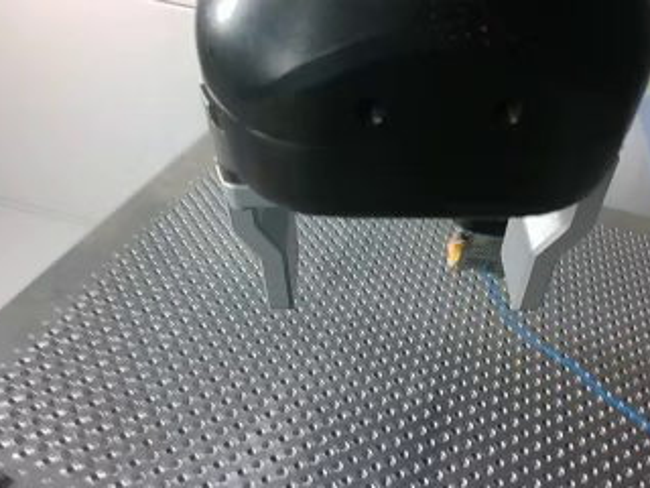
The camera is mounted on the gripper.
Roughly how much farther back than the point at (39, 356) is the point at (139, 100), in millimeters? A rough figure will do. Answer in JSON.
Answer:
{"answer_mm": 1023}
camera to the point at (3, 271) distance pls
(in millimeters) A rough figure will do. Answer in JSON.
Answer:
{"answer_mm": 1761}
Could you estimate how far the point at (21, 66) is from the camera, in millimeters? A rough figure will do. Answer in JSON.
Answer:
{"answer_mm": 1623}
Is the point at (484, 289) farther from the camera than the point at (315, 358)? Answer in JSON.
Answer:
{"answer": true}
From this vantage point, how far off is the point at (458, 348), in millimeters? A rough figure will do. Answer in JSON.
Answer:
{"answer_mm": 626}
